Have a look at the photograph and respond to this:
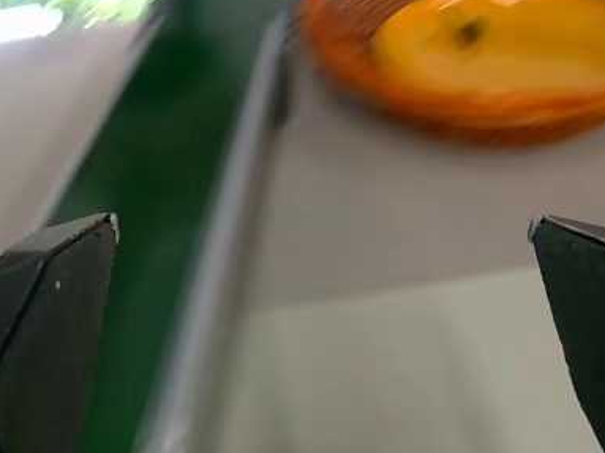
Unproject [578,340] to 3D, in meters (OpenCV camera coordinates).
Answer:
(0.040, 0.017, 0.092)

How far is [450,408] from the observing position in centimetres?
26.9

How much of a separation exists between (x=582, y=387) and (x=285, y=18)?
1.187ft

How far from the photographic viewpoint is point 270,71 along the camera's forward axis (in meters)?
0.358

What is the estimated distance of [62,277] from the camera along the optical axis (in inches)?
3.01

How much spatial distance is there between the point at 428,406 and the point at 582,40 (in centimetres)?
31.5

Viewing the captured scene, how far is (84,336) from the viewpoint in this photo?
0.279ft

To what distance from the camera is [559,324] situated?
98 millimetres

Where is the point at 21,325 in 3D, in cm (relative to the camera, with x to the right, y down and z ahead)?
(-3.0, 1.1, 6.5)

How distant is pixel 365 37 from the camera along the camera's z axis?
457mm

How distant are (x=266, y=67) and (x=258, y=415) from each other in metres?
0.194

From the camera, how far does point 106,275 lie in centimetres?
9.6

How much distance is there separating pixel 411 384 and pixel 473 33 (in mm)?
295

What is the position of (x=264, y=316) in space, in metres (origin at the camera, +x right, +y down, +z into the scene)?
(-0.019, 0.045, 0.312)

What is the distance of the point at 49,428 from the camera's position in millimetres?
72

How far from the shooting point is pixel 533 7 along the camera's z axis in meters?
0.473
